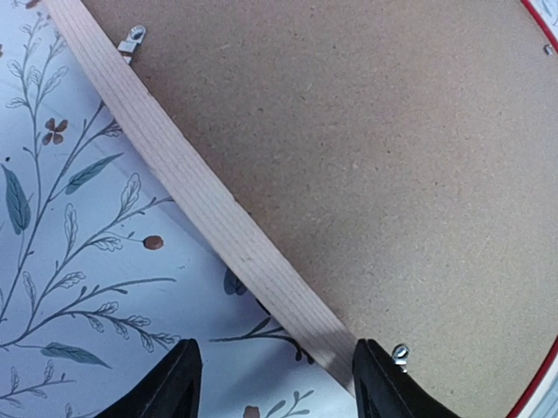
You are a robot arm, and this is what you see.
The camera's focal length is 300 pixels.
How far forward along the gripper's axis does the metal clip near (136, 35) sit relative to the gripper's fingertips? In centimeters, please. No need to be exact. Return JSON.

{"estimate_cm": 6}

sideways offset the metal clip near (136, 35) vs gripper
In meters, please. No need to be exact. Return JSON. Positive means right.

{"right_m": -0.06}

